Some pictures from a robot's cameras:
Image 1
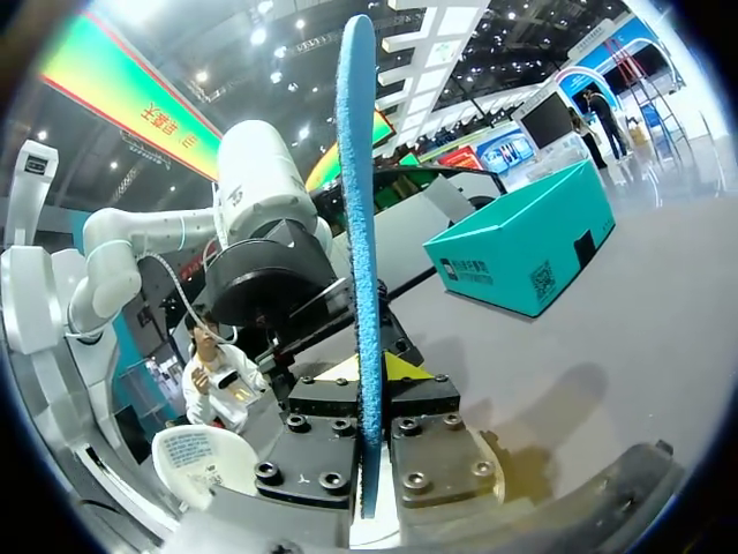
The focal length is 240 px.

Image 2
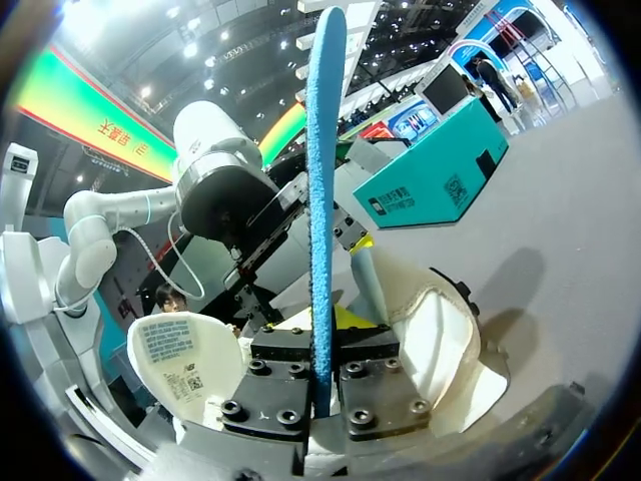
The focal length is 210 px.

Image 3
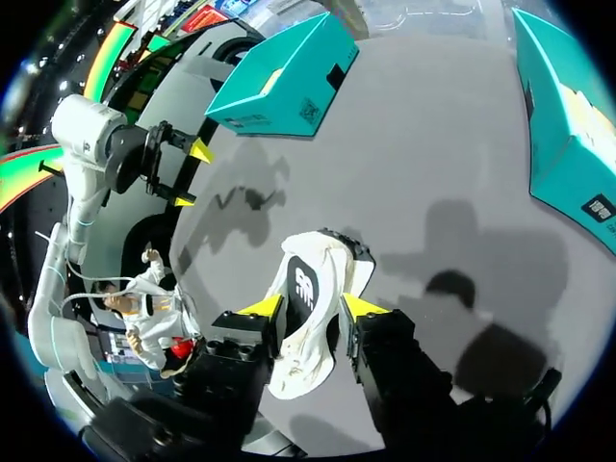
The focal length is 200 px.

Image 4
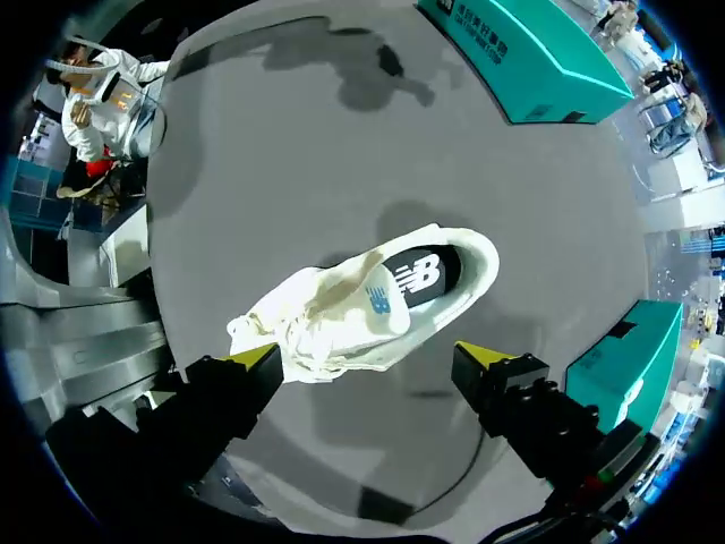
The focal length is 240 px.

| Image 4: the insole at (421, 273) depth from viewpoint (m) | 0.235 |
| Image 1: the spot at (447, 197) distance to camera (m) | 0.761 |
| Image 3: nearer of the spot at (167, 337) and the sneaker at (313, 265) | sneaker at (313, 265) |
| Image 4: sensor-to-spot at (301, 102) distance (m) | 0.282 |
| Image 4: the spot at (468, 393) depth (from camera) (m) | 0.084 |
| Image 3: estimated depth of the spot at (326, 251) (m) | 0.209 |
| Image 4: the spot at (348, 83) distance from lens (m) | 0.281 |
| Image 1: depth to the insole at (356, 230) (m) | 0.071 |
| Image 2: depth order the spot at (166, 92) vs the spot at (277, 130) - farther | spot at (277, 130) |
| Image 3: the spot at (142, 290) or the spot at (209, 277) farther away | spot at (142, 290) |
